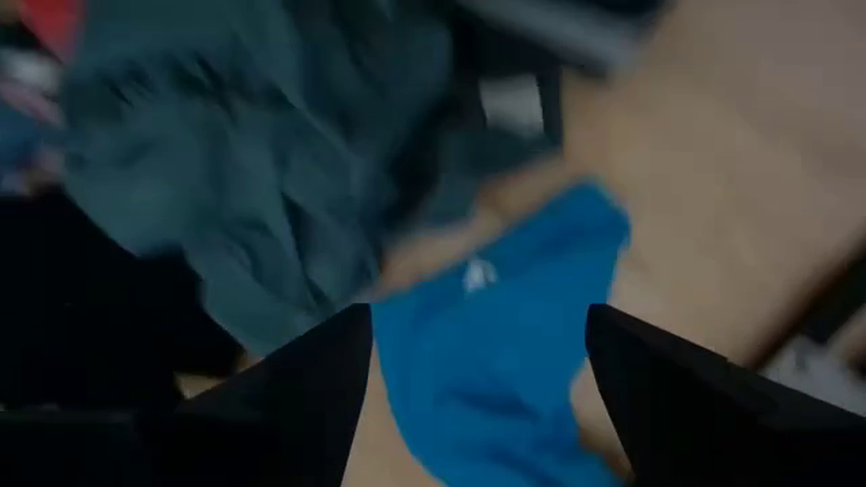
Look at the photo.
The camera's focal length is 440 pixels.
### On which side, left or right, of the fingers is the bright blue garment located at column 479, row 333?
I'd say right.

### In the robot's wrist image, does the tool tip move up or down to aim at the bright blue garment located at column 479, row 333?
Looks like down.

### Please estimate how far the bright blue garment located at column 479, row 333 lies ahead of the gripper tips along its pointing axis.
22.2 centimeters from the fingertips.

